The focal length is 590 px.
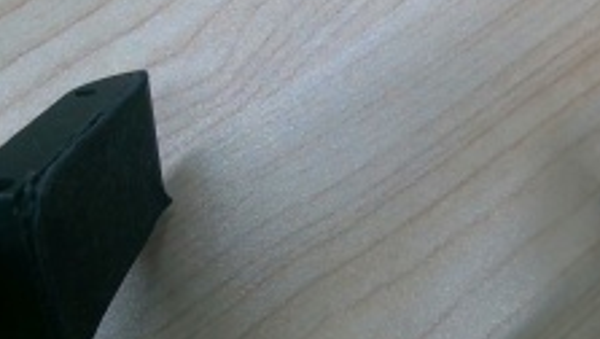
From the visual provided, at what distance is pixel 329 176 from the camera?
0.354ft

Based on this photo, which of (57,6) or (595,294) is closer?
(595,294)

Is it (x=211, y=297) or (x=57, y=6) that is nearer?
(x=211, y=297)

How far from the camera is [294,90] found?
114mm

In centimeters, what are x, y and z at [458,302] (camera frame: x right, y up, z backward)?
(2.7, -2.3, -9.9)

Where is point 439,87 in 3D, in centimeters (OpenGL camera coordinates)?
(2.8, 1.6, -11.2)

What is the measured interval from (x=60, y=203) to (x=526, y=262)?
0.244 ft

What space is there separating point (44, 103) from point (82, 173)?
0.169 ft

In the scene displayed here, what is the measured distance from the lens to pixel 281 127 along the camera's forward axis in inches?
4.41

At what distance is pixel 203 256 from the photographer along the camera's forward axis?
0.105 metres

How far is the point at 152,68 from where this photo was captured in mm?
118

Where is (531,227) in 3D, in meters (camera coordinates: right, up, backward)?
(0.041, -0.010, -0.102)

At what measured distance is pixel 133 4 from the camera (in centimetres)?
12.4

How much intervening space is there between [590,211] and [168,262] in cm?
7.6

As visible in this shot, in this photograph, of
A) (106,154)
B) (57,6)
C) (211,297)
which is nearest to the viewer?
(106,154)

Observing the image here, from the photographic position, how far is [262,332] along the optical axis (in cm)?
10.0

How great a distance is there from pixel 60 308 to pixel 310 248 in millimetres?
45

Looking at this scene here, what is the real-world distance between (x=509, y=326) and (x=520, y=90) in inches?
1.76

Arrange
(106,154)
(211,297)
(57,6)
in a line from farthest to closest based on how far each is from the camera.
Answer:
1. (57,6)
2. (211,297)
3. (106,154)

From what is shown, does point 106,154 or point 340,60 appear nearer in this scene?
point 106,154

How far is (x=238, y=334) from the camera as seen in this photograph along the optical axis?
0.100 meters

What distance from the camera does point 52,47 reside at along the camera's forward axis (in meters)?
0.122

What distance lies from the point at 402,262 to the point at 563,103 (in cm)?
4.5
